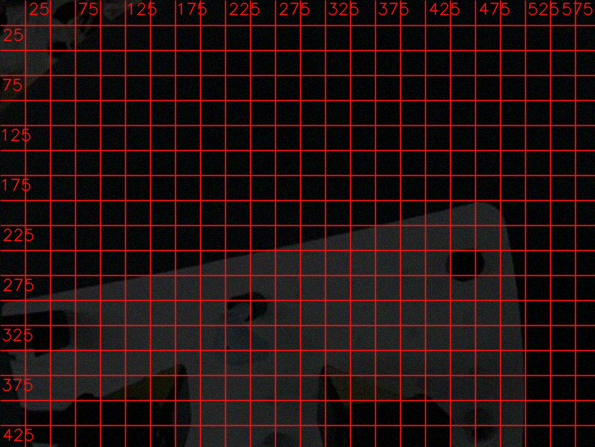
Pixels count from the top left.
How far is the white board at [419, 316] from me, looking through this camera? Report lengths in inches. 4.8
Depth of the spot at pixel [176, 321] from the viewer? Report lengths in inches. 5.9
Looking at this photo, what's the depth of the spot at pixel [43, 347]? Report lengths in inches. 5.5
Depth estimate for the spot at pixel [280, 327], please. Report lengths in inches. 5.4
